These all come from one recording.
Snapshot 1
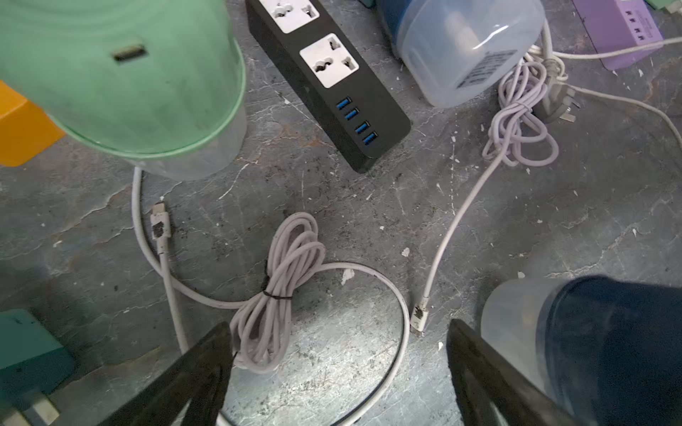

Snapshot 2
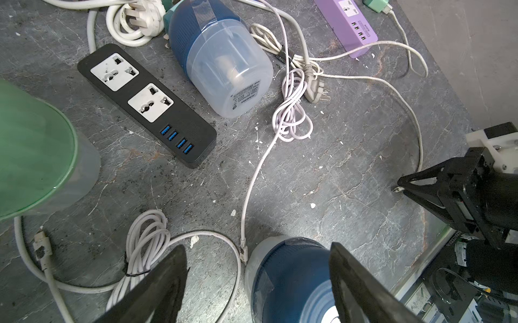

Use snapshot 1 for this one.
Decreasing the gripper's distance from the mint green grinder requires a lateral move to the left.
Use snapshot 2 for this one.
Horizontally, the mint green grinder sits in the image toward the left.
